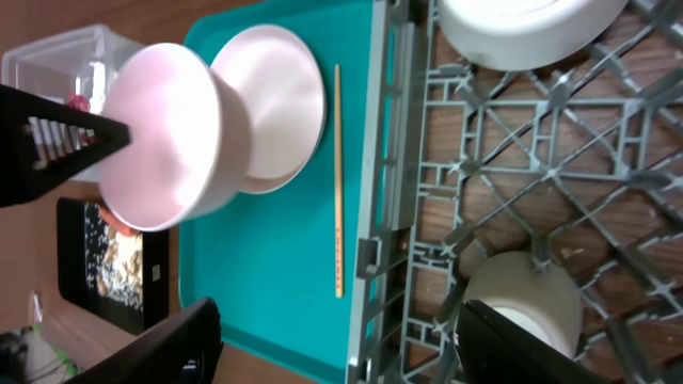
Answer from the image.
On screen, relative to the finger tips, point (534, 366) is lower.
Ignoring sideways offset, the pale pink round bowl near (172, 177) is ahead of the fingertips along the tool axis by 168 millimetres.
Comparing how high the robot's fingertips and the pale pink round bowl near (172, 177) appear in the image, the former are lower.
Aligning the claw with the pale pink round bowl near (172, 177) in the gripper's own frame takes 126 millimetres left and 28 millimetres down.
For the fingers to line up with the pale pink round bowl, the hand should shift 126 millimetres left.
